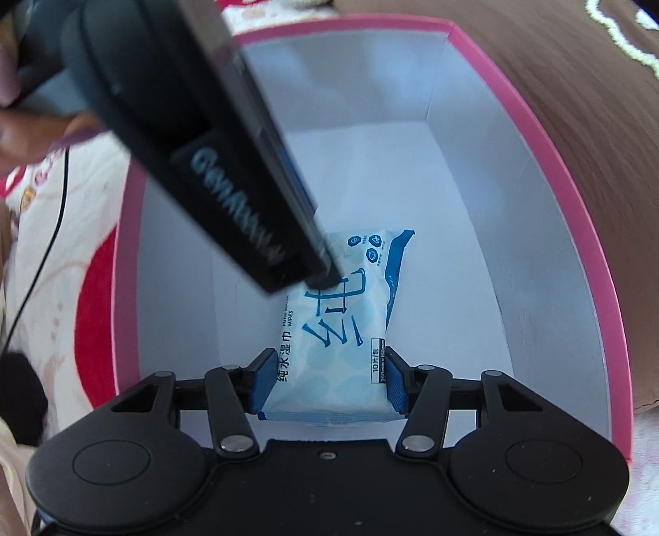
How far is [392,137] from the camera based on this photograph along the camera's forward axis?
9.94 inches

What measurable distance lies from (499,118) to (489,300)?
0.131m

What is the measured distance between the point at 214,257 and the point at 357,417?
0.525 ft

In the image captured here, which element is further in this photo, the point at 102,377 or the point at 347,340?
the point at 102,377

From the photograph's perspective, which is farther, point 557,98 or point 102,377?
point 102,377

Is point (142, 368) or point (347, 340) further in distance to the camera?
point (347, 340)

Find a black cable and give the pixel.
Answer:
(46,255)

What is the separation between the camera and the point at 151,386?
7.7 cm

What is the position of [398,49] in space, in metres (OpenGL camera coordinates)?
(0.057, 0.188, -0.186)

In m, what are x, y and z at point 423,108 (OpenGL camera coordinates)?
(0.095, 0.174, -0.254)

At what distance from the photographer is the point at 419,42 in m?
0.178

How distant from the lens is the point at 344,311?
14.0cm

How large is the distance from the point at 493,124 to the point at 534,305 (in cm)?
12.4

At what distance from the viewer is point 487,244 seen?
0.218m

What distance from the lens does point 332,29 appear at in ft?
0.541

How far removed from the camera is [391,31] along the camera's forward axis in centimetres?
16.8

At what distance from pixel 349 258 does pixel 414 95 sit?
197mm

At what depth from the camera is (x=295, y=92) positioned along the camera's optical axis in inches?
8.64
